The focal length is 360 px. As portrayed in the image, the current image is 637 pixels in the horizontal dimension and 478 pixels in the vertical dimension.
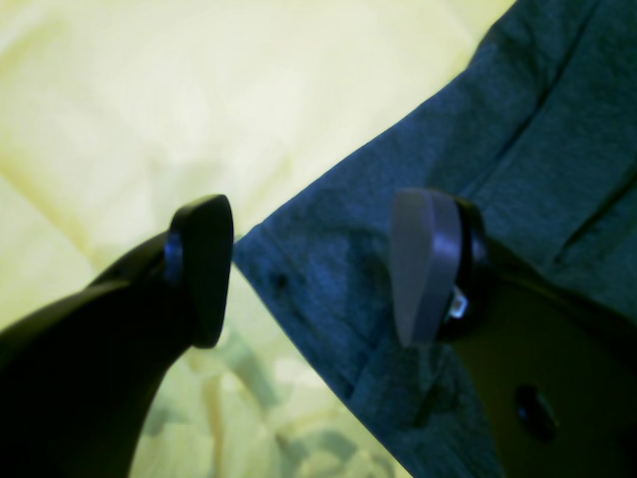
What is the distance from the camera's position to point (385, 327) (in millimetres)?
188

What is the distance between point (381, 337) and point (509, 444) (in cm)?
11.5

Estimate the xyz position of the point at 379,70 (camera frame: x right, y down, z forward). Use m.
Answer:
(0.033, -0.090, 0.194)

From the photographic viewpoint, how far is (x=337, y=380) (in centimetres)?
18.6

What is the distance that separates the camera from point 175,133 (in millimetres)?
189

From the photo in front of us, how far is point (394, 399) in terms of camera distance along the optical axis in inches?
7.18

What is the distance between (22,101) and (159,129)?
0.071 metres

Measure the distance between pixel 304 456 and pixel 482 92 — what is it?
217mm

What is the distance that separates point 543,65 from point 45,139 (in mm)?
267

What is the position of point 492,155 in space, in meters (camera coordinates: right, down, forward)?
(0.094, -0.045, 0.194)

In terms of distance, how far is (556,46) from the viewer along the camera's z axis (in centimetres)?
19.6

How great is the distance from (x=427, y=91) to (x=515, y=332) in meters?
0.161

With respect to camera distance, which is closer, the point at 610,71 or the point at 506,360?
the point at 506,360

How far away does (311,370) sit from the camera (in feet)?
0.638

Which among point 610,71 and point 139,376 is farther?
point 610,71

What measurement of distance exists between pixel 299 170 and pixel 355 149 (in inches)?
1.27

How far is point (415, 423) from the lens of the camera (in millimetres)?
183

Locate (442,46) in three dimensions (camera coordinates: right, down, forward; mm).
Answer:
(67, -104, 195)

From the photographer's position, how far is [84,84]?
186 millimetres

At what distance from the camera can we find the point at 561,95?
0.630ft

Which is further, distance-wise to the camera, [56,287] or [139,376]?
[56,287]
